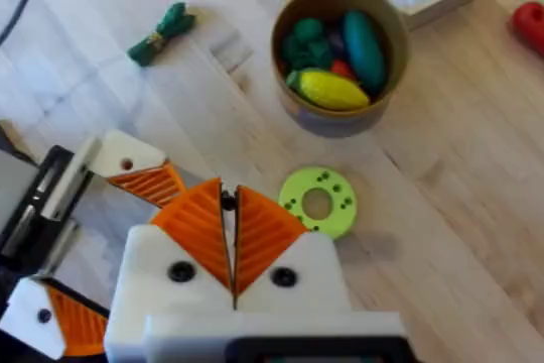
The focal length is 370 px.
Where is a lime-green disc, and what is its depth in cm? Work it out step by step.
Pixel: (314, 176)
Edges: (291, 174), (352, 224)
Size in the image = sqrt((352 - 291)^2 + (224 - 174)^2) = 79 px
Real size: about 8.9 cm
Depth = focal length * real size / size in the image = 370 * 8.9 / 79 = 41.7 cm
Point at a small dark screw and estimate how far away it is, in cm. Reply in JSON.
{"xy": [182, 268], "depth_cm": 13.9}
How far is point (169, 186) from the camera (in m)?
0.297
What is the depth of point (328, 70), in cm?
40.4
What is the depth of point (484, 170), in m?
0.432
